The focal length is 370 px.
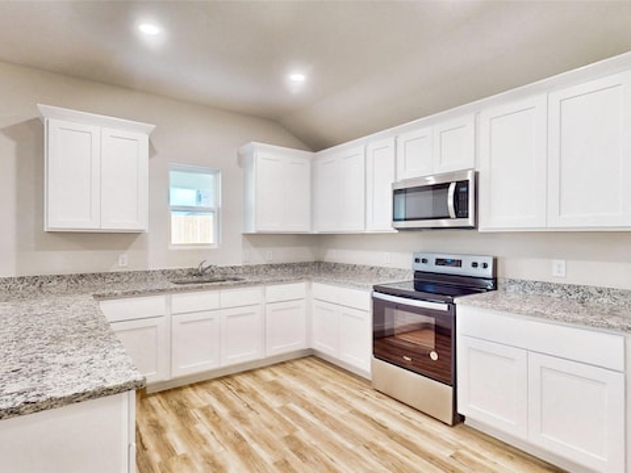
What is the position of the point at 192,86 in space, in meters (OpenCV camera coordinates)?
(-1.13, -1.38, 3.36)

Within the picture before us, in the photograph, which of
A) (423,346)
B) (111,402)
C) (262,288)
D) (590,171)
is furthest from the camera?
(262,288)

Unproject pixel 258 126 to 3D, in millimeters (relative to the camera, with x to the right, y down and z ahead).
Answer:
(-671, -1277, 4289)

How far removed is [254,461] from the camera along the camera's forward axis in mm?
2190

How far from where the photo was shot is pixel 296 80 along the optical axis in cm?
329

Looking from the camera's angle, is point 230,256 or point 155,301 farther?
point 230,256

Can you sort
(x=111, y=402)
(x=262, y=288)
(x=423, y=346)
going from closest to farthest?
(x=111, y=402)
(x=423, y=346)
(x=262, y=288)

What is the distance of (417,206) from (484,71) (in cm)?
110

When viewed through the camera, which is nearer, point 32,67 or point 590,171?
point 590,171

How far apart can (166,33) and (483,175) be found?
243cm

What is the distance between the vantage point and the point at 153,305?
9.98ft

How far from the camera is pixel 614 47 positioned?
7.49 feet

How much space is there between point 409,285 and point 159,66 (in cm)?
273

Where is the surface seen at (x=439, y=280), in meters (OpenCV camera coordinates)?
(1.09, 0.39, 3.31)

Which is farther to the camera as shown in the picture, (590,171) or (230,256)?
(230,256)

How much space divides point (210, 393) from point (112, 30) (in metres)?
2.84

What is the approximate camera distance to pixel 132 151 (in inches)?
124

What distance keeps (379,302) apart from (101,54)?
9.59ft

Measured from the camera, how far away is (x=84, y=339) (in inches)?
59.5

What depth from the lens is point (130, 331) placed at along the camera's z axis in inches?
115

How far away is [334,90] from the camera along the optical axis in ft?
11.3

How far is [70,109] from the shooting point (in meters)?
2.98

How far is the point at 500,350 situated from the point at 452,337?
308mm
